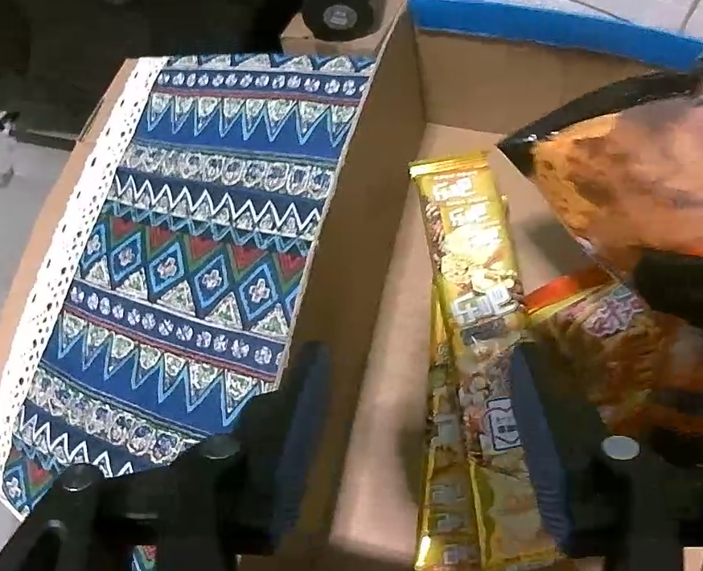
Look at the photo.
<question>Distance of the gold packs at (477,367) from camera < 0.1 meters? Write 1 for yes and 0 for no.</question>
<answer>0</answer>
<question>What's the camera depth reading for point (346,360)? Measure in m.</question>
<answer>0.24 meters</answer>
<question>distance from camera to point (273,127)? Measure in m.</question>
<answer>0.36 meters</answer>
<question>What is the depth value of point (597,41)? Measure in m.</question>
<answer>0.22 meters</answer>
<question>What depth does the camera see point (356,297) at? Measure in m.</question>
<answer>0.24 meters</answer>
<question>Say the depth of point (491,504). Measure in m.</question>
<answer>0.18 meters</answer>
